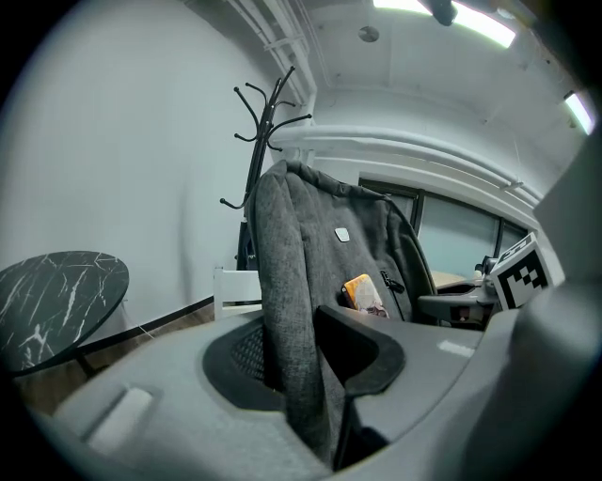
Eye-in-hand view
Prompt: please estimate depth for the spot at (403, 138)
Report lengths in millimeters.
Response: Roughly 1037 millimeters from the viewpoint.

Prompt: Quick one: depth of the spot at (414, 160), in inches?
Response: It's roughly 54.3 inches from the lens.

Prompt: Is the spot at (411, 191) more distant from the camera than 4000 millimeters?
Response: nope

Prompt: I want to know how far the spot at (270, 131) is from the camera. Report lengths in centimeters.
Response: Maybe 57.4 centimeters.

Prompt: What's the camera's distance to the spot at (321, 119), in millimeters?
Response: Roughly 1650 millimeters.

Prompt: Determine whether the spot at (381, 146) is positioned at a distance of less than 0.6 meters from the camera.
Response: nope

